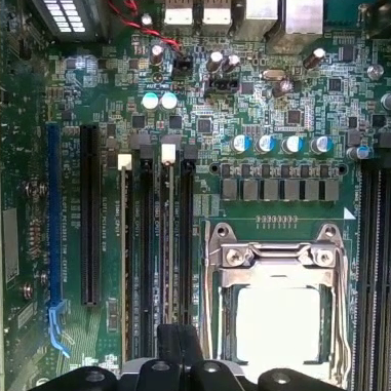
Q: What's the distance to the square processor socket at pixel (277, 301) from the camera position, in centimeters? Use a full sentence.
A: The camera sees the square processor socket at pixel (277, 301) at a depth of 20.9 centimeters.
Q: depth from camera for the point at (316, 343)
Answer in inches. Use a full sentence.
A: The point at (316, 343) appears at a camera distance of 8.4 inches.
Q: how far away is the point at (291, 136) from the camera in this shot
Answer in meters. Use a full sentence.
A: The range from the camera to the point at (291, 136) is 0.215 meters.
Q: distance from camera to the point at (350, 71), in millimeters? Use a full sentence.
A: Seen from the camera, the point at (350, 71) lies at a depth of 219 millimeters.
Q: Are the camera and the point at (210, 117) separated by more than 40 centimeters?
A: no
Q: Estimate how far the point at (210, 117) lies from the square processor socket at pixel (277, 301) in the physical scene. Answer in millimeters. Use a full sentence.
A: The square processor socket at pixel (277, 301) and the point at (210, 117) sit about 99 millimeters from each other.
